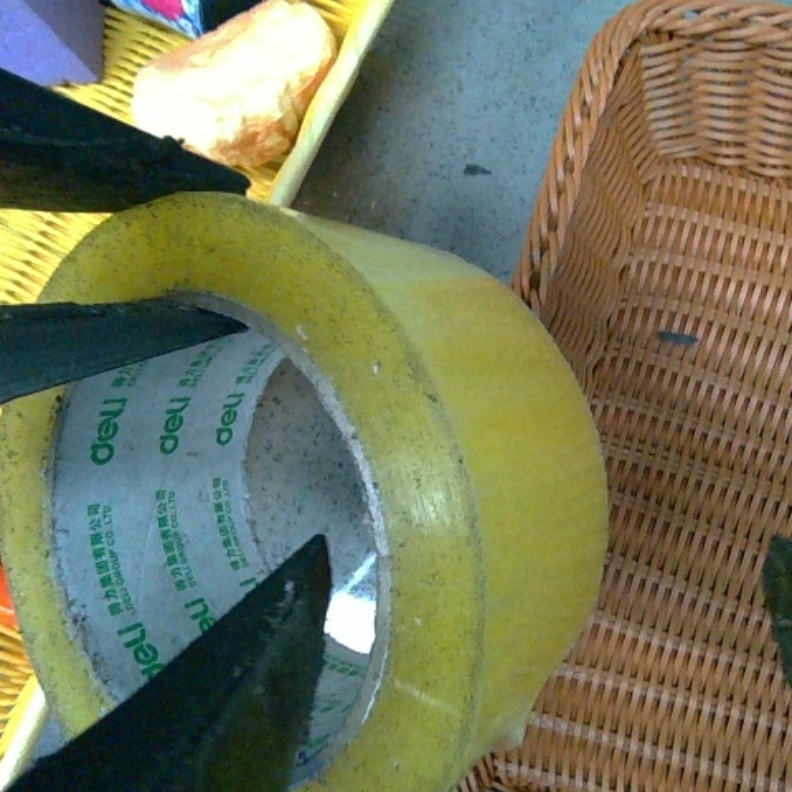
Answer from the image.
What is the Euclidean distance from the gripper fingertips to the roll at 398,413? approx. 3.2 cm
